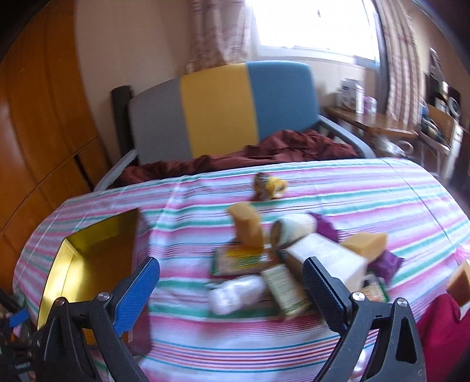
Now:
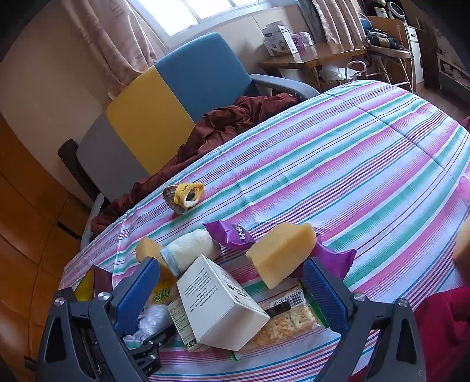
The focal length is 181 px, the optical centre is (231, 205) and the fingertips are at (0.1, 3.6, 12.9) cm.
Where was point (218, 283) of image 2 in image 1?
[346, 250]
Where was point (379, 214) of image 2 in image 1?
[409, 249]
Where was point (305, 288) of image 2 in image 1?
[375, 275]
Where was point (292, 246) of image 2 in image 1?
[375, 245]
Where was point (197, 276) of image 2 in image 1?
[318, 245]
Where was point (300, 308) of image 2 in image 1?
[374, 286]
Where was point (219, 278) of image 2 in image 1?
[344, 248]
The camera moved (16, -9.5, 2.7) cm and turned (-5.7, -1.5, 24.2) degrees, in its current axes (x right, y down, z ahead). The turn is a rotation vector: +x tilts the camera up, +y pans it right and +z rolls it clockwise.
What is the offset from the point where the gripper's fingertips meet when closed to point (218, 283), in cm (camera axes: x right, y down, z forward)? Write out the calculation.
Match in image 1: (346, 250)
Lens distortion: too large to triangulate
Depth ≈ 15.2 cm
Right of the camera ≈ -1.1 cm
Down from the camera ≈ 7.1 cm
Offset = (right, down, depth) - fingertips = (-1.1, 7.1, 15.2) - (0.1, 3.6, 12.9) = (-1.2, 3.5, 2.3) cm
Between the fingers? no
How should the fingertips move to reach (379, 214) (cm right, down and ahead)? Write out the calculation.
Match in image 1: (409, 249)
Lens distortion: too large to triangulate
Depth ≈ 17.1 cm
Right of the camera ≈ 18.6 cm
Down from the camera ≈ 1.2 cm
Offset = (right, down, depth) - fingertips = (18.6, 1.2, 17.1) - (0.1, 3.6, 12.9) = (18.5, -2.4, 4.2) cm
Between the fingers? no
